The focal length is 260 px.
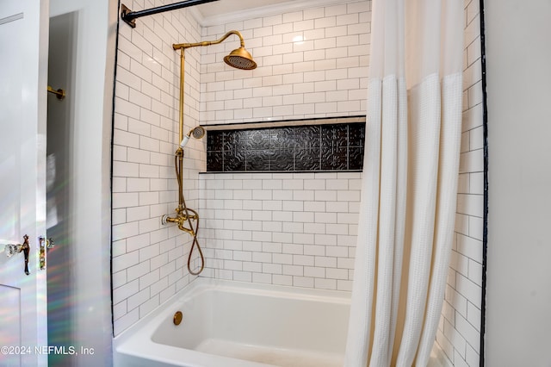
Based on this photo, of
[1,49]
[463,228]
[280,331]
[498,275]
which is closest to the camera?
[498,275]

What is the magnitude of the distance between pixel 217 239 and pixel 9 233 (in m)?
1.19

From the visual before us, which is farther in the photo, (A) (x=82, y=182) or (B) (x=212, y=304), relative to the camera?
(B) (x=212, y=304)

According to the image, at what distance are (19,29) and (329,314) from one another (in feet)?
7.22

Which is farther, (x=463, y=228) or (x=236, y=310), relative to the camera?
(x=236, y=310)

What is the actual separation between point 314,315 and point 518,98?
164cm

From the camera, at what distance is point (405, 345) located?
0.94 meters

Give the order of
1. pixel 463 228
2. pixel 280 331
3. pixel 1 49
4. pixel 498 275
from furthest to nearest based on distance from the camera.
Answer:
pixel 280 331
pixel 1 49
pixel 463 228
pixel 498 275

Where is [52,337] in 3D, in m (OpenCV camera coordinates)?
(-1.11, 0.76, 1.28)

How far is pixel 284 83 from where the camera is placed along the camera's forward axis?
1.91 metres

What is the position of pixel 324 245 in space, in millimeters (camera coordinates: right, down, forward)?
(349, 448, 1853)

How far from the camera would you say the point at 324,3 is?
6.03 ft

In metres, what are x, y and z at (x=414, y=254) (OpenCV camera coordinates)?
(0.50, 0.25, 0.92)

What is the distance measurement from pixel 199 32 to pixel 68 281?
6.23ft

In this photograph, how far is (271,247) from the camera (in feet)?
6.36

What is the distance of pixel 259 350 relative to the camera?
1.84 m

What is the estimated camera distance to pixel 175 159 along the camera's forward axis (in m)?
1.68

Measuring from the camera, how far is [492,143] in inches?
30.8

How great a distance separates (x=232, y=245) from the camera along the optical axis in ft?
6.61

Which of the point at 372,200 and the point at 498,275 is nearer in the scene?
the point at 498,275

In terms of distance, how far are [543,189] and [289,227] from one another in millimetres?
1420

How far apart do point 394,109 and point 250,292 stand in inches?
62.7

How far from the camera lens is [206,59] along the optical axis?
81.7 inches
